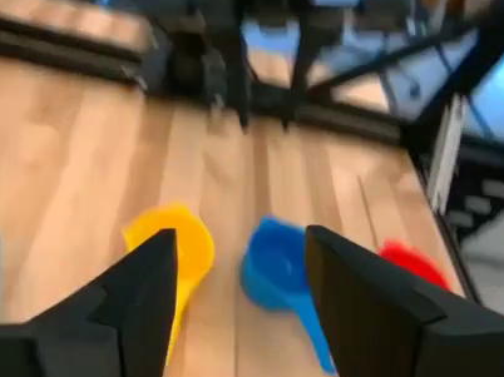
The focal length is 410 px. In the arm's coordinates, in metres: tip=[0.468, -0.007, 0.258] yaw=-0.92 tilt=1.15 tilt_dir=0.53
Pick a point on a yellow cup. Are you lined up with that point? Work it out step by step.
Yellow cup: pixel (192, 249)
Where the gripper would land, going straight down: below the image
Gap right in the image ≈ 0.035 m
Gap up in the image ≈ 0.153 m
Image right, in the arm's axes = (cos(yaw), sin(yaw)) = (cos(-0.92), sin(-0.92)) = (0.606, -0.796)
Image up, in the arm's axes = (-sin(yaw), cos(yaw)) = (0.796, 0.606)
Move = gap right * image right + gap up * image up = 0.035 * (0.606, -0.796) + 0.153 * (0.796, 0.606) = (0.143, 0.065) m
Target = tip + move = (0.468, -0.007) + (0.143, 0.065) = (0.611, 0.058) m
Length of the move = sqrt(0.143^2 + 0.065^2) = 0.157 m
Lined up (within 0.02 m)? 0.157 >= 0.02, so no
